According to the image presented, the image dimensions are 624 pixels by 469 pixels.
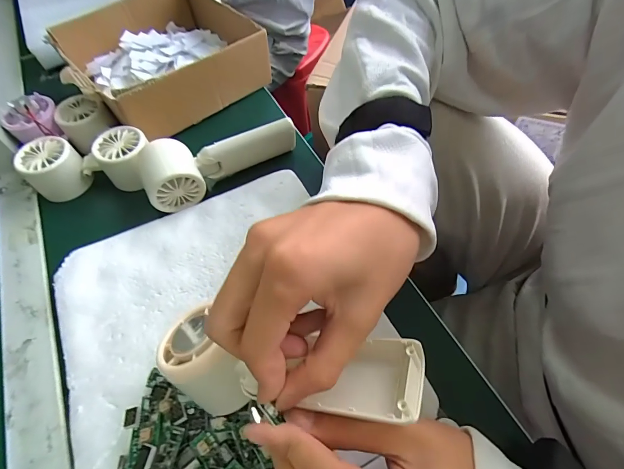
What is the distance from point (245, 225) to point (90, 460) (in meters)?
0.213

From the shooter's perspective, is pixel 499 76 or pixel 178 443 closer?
pixel 178 443

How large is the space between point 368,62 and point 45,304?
342mm

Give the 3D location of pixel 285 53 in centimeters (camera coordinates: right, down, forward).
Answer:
(-6.6, -45.3, 85.8)

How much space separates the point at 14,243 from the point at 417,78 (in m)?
0.408

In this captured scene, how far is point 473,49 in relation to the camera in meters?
0.250

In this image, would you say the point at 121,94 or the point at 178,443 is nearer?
the point at 178,443

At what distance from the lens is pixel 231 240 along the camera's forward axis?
1.084 ft

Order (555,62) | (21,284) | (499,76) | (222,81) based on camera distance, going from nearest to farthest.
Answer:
(555,62), (499,76), (21,284), (222,81)

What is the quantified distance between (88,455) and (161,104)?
0.333 metres

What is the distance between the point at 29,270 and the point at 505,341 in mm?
510

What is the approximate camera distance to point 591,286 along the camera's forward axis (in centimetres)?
22.9

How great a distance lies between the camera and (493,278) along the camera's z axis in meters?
0.407

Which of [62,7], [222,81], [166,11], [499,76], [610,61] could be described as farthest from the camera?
[62,7]

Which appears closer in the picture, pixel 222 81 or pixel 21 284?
pixel 21 284

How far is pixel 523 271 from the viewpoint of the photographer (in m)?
0.398

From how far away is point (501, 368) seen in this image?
39.1 cm

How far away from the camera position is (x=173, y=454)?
8.85 inches

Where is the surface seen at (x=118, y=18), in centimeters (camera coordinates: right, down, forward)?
(-26.1, -29.0, 46.3)

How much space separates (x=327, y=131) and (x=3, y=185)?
0.387 meters

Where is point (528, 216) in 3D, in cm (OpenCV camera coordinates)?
(22.5, -1.9, 35.2)

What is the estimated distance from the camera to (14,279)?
0.329m

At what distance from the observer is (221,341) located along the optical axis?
16.5cm
